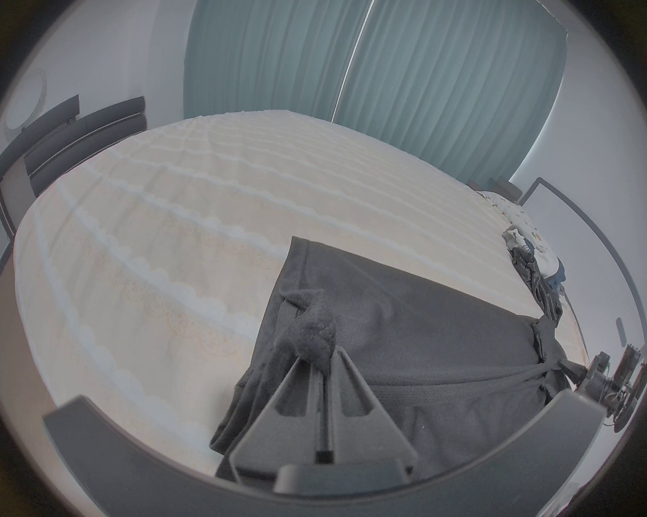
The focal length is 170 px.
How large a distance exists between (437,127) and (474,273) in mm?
1463

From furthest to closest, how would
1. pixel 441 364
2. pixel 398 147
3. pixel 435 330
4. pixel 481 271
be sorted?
pixel 398 147
pixel 481 271
pixel 435 330
pixel 441 364

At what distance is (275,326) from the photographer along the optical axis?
0.357 feet

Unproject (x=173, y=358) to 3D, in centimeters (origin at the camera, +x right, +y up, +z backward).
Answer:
(-9.1, -6.1, -7.8)

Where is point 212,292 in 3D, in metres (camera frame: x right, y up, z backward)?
(-0.081, -0.025, -0.114)

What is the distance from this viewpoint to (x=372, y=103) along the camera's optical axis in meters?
1.02

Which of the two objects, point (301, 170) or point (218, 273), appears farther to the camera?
point (301, 170)

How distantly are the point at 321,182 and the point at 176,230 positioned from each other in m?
0.22

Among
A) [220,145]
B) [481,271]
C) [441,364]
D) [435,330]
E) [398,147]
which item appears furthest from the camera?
[398,147]

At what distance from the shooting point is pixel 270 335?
0.344 ft

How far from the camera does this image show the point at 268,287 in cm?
13.2

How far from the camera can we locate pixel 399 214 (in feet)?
0.92

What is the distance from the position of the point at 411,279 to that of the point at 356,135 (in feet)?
3.04

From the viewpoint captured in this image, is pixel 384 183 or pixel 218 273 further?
pixel 384 183

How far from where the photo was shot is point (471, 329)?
144 mm

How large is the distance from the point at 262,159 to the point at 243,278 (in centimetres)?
25.5

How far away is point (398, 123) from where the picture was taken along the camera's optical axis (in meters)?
1.09

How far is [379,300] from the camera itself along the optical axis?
0.445 feet

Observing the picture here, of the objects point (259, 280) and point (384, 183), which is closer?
point (259, 280)

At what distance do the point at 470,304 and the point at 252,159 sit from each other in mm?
397

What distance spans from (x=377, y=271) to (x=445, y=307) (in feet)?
0.29

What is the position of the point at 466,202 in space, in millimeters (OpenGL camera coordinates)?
(607, 236, -585)

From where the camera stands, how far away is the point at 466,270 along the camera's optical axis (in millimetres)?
235
